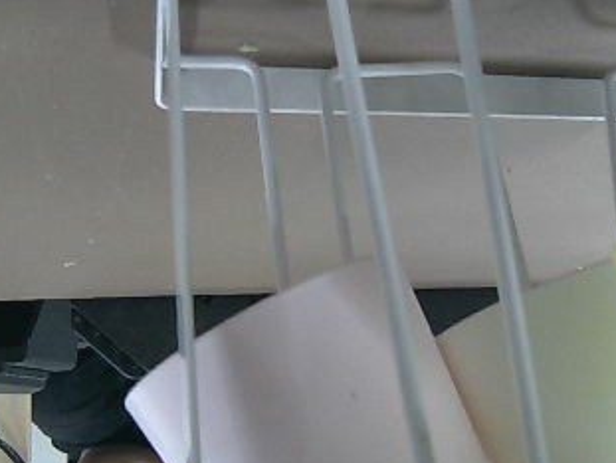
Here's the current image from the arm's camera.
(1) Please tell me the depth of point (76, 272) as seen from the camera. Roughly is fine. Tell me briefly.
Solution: Estimated at 0.50 m.
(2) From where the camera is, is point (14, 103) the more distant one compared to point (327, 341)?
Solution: yes
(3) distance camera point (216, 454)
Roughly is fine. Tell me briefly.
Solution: Roughly 0.21 m.
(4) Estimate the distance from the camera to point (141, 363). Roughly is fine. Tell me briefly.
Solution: Roughly 0.56 m.
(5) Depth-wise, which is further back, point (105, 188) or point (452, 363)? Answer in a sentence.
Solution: Point (105, 188) sits farther back.
